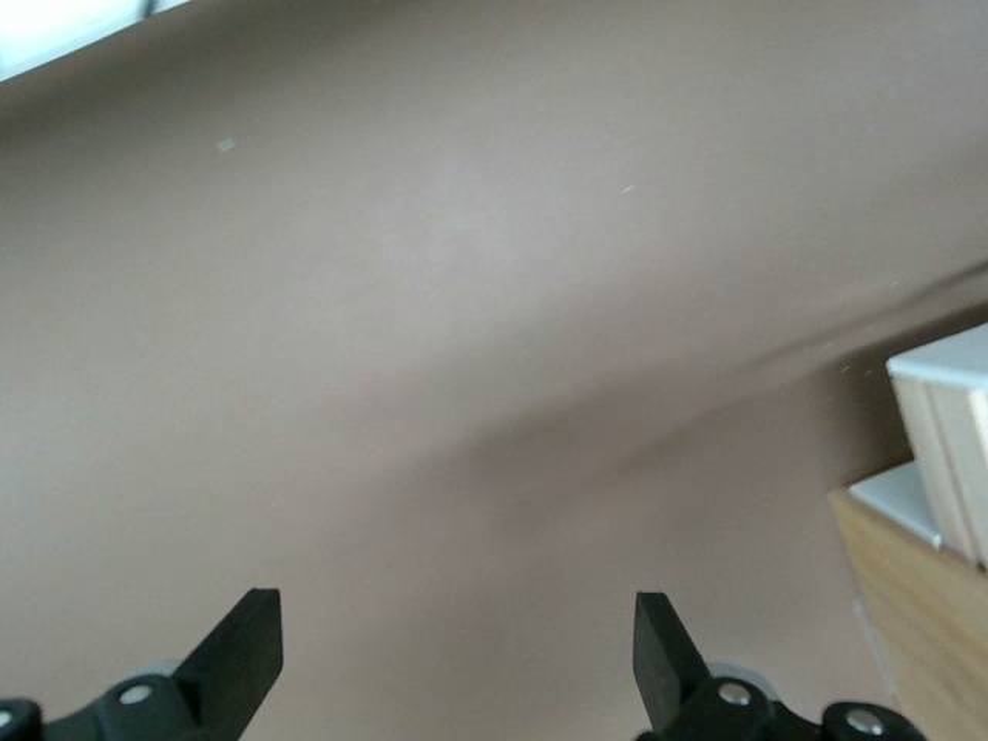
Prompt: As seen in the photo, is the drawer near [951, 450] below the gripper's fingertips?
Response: no

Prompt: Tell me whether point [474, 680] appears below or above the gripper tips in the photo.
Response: below

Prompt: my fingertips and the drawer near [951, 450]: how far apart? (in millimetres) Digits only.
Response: 351

